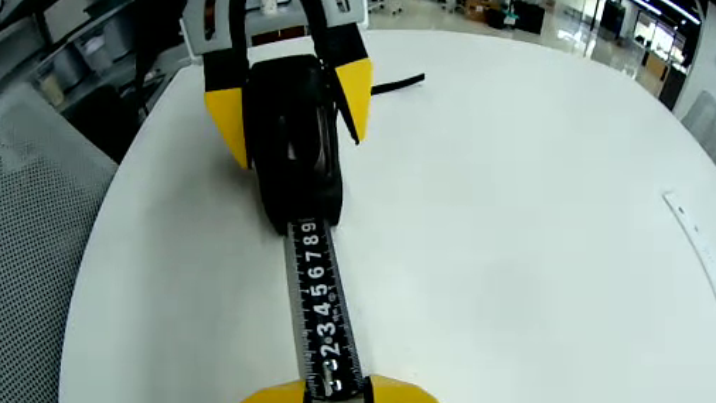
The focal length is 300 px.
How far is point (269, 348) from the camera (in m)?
0.14
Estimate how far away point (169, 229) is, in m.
0.18
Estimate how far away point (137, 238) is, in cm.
18.3
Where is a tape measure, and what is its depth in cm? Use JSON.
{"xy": [334, 378], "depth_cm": 11.0}
